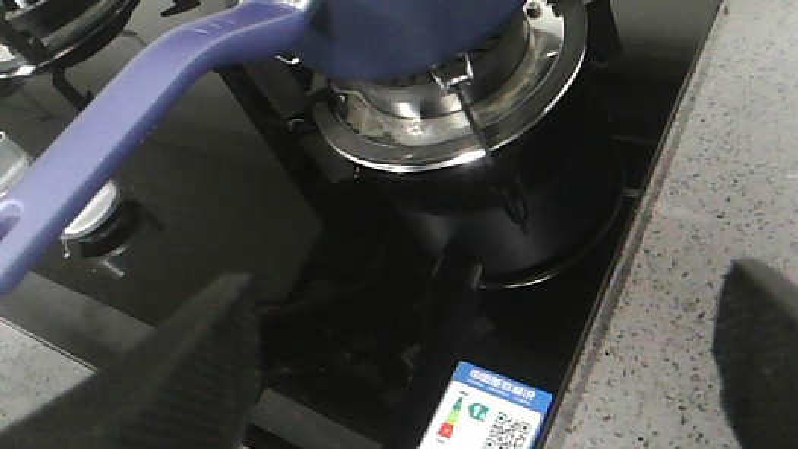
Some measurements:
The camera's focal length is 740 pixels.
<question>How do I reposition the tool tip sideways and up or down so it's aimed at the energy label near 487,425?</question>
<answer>1 millimetre left / 152 millimetres down</answer>
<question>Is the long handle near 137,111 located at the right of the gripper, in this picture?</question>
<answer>no</answer>
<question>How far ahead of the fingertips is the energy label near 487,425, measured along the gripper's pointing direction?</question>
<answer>142 millimetres</answer>
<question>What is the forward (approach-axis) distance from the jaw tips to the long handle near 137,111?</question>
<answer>134 millimetres</answer>
